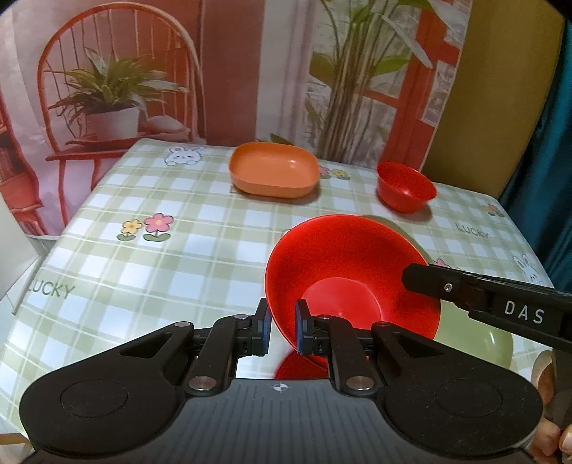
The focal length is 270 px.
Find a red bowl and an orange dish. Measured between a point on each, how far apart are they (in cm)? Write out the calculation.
Red bowl: at (408, 197), depth: about 39.1 cm
Orange dish: at (261, 168), depth: about 46.2 cm
Difference across the image: about 24.6 cm
Depth difference = 46.2 - 39.1 = 7.1 cm
Straight-line distance = sqrt(difference across the image^2 + depth difference^2) = sqrt(24.6^2 + 7.1^2) = 25.6 cm
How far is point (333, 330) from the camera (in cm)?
9.3
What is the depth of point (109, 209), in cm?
35.7
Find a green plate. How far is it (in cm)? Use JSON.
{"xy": [489, 343], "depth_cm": 25.9}
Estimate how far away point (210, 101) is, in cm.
48.9
